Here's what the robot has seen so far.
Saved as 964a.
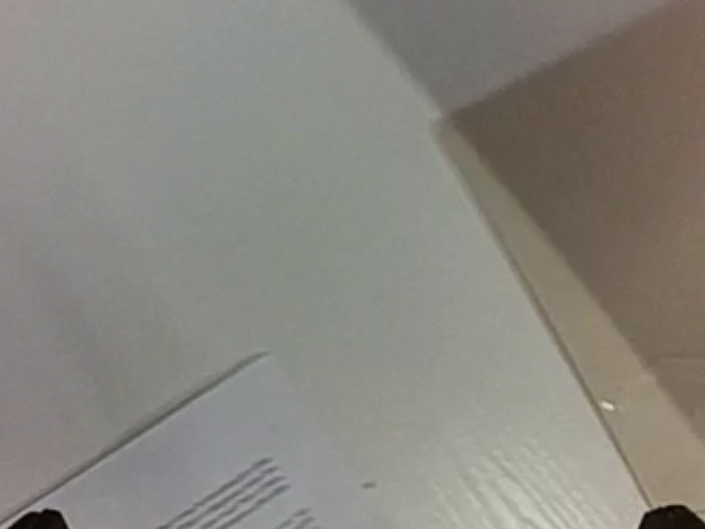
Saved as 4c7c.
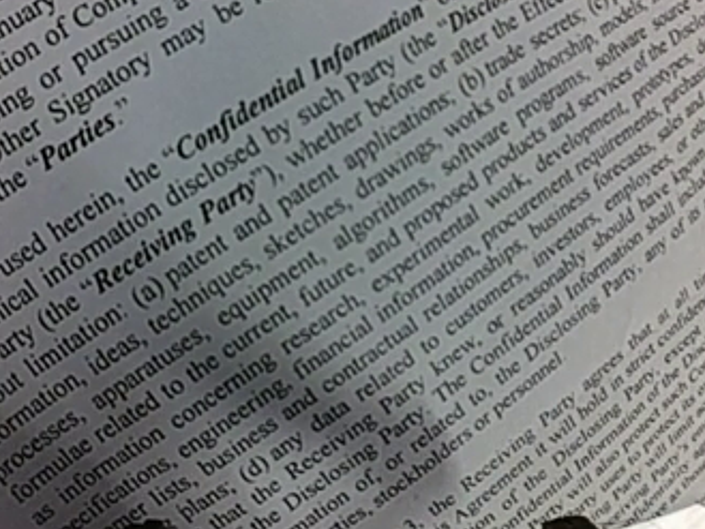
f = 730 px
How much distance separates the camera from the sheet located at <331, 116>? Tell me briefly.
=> Approximately 9.6 cm.
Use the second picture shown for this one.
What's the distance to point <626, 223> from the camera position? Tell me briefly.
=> Point <626, 223> sits about 11.8 cm away.
